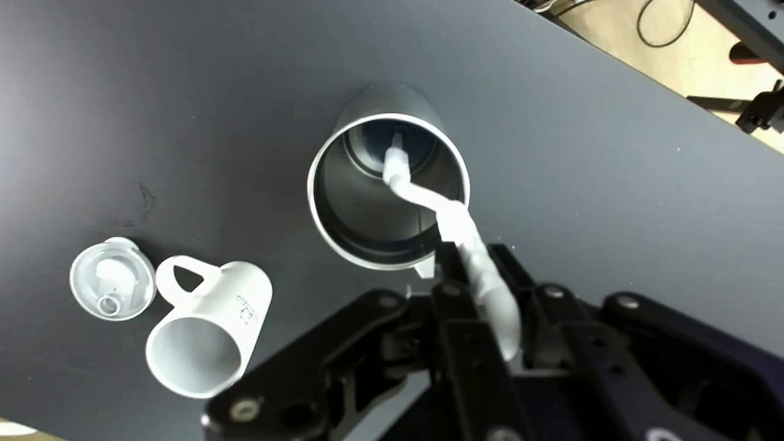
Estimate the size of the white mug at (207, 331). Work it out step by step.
True size ≈ 12.7 cm
Edge pixels: (198, 398), (216, 266)
Apparent size = √((216 - 198)² + (398 - 266)²) = 133 px
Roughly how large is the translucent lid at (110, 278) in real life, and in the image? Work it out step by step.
True size ≈ 8.6 cm
Edge pixels: (87, 249), (139, 313)
Apparent size = √((139 - 87)² + (313 - 249)²) = 82 px
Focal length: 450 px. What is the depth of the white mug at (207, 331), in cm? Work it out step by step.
Distance = focal length × true size / apparent size = 450 × 12.7 / 133 = 43.0 cm
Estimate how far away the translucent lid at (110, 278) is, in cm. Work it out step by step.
Distance = focal length × true size / apparent size = 450 × 8.6 / 82 = 47.2 cm
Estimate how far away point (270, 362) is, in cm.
9.6
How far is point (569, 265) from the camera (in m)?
0.50
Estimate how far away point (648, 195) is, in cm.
47.4
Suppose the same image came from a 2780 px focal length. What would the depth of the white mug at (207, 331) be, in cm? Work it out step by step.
Distance = focal length × true size / apparent size = 2780 × 12.7 / 133 = 265.5 cm
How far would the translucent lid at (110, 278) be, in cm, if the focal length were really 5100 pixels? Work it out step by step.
Distance = focal length × true size / apparent size = 5100 × 8.6 / 82 = 534.9 cm
